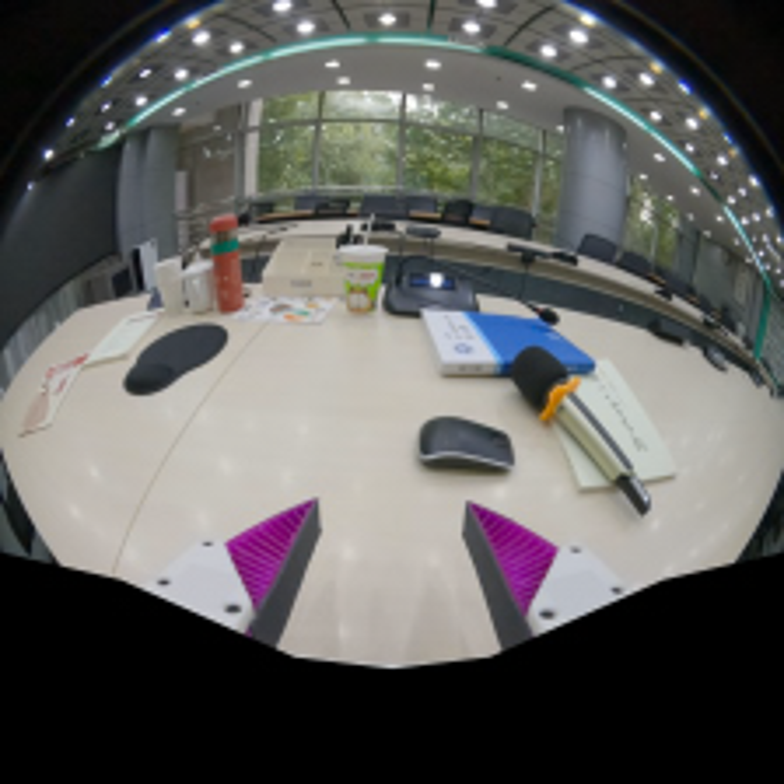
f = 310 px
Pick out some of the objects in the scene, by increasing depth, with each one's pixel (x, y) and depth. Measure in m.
black computer mouse: [446, 442], 0.302 m
black and white microphone: [537, 372], 0.363 m
black computer mouse: [145, 379], 0.375 m
white paper notepad: [607, 393], 0.424 m
black mouse pad: [187, 348], 0.471 m
blue and white book: [463, 341], 0.488 m
red bottle: [225, 229], 0.501 m
green and white cup: [362, 264], 0.527 m
white mug: [169, 271], 0.534 m
white mug: [197, 281], 0.546 m
beige box: [299, 267], 0.682 m
black office chair: [393, 208], 2.313 m
black office chair: [337, 208], 2.476 m
black office chair: [460, 211], 2.513 m
black office chair: [596, 246], 2.575 m
black office chair: [509, 222], 2.645 m
black office chair: [414, 204], 4.078 m

